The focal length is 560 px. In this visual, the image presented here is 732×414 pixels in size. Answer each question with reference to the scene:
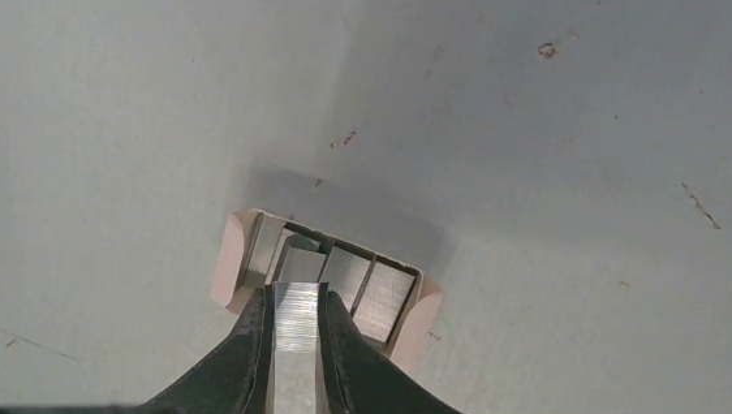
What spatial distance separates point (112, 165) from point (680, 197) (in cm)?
16.8

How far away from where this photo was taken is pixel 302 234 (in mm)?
168

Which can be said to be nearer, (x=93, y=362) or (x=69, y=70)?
(x=69, y=70)

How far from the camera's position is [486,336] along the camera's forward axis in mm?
173

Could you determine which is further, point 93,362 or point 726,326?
point 93,362

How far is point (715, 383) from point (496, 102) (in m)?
0.101

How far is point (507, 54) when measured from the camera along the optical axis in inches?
6.07

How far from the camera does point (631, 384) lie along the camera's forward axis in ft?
0.558

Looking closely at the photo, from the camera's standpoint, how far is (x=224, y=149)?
0.172m

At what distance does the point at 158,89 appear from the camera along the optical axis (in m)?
0.170

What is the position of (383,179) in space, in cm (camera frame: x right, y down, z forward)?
(0.5, -0.8, 16.7)

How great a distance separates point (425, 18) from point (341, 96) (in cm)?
3.0

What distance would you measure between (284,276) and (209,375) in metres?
0.081

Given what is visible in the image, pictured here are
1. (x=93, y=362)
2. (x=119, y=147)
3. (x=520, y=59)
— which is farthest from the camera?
(x=93, y=362)

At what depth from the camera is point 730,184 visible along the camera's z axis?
6.06 inches

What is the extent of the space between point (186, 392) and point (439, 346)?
0.110 metres

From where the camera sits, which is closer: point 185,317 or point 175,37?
point 175,37

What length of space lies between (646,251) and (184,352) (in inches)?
5.86

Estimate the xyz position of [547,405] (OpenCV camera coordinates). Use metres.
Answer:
(0.055, 0.061, 0.175)

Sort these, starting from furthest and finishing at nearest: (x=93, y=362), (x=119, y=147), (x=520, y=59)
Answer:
(x=93, y=362) > (x=119, y=147) > (x=520, y=59)

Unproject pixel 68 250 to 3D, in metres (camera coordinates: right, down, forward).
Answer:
(-0.106, 0.015, 0.189)

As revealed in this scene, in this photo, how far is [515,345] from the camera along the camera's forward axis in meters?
0.173

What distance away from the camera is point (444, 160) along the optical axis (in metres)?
0.163
